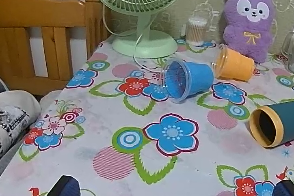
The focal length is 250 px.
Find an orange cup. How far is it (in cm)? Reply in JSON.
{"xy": [234, 64], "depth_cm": 51.1}
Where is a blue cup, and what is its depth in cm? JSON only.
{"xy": [187, 80], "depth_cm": 41.5}
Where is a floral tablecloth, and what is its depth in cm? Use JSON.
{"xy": [156, 191], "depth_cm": 29.2}
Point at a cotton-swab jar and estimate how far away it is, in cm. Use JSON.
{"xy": [197, 31], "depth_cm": 67.8}
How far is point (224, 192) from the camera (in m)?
0.30
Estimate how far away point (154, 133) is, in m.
0.38
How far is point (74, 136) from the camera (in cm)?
35.1
